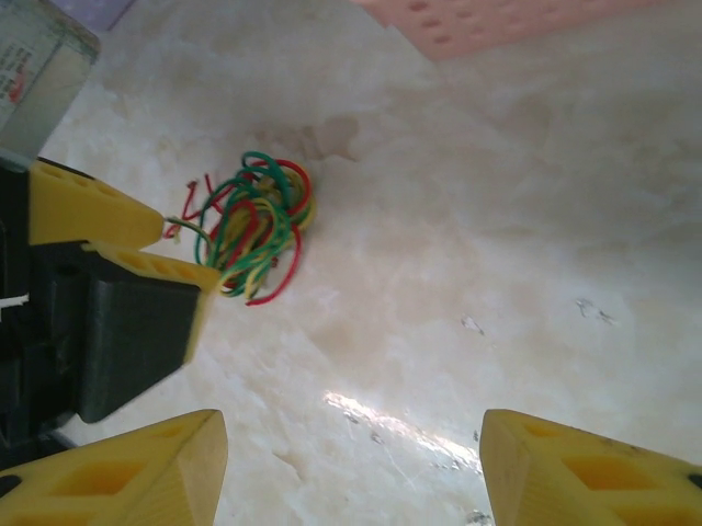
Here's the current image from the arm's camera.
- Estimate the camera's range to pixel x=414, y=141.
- Roughly 8.7 inches.
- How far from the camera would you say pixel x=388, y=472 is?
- Roughly 8.9 inches.
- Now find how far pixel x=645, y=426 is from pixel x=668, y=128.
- Roughly 4.7 inches.
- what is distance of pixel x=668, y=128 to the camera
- Roughly 6.7 inches.
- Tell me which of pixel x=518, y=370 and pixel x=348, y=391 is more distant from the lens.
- Pixel x=348, y=391.
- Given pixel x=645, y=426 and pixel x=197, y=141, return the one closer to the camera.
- Pixel x=645, y=426.
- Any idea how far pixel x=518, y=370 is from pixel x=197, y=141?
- Roughly 9.9 inches.
